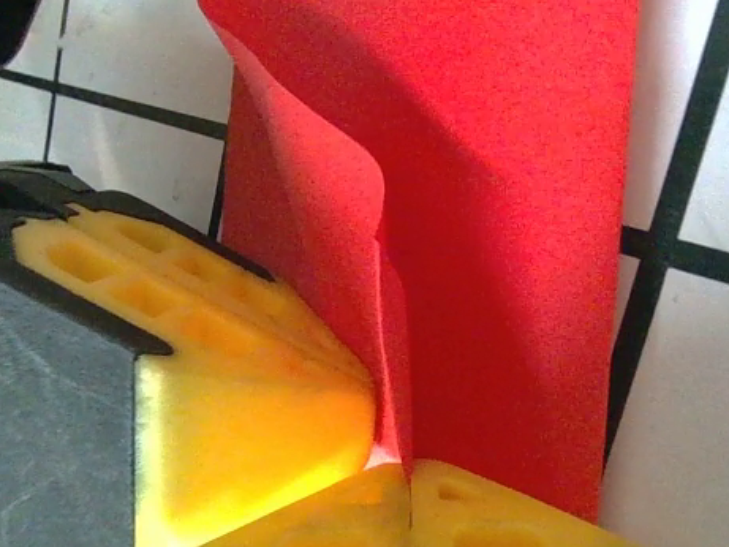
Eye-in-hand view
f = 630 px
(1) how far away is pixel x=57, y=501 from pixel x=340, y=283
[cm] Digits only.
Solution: 6
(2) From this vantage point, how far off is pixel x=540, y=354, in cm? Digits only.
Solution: 9
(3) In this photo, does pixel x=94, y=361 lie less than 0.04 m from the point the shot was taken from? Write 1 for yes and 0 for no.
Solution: 0
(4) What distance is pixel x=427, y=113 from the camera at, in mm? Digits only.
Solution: 105
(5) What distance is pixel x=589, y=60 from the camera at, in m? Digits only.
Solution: 0.09
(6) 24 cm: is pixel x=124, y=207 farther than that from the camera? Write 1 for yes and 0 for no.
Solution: 0
